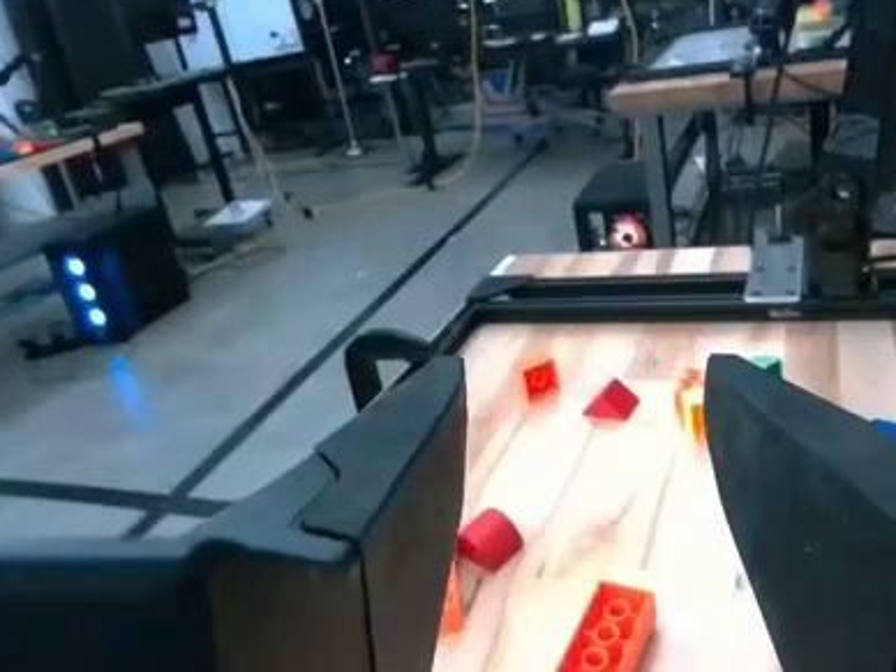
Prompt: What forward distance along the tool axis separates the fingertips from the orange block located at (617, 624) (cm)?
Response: 20.5cm.

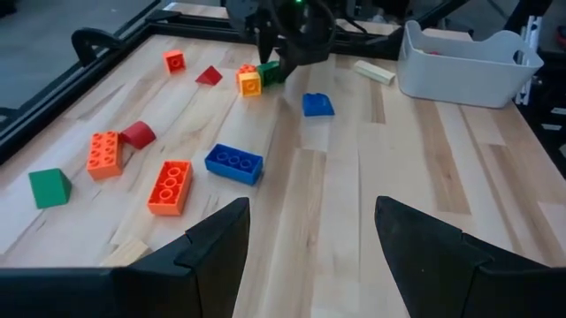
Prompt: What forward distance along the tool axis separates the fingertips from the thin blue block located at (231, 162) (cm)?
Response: 22.8cm.

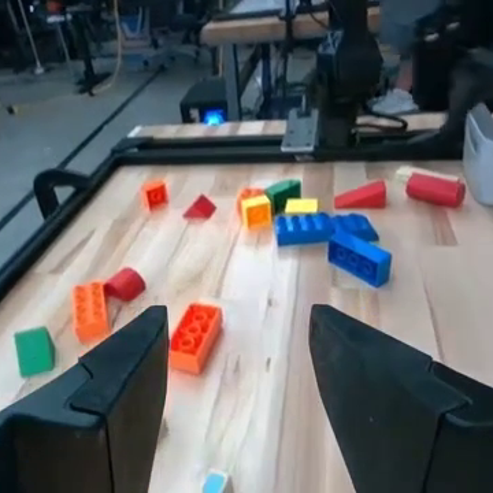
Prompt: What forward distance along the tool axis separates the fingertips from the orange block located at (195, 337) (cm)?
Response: 24.4cm.

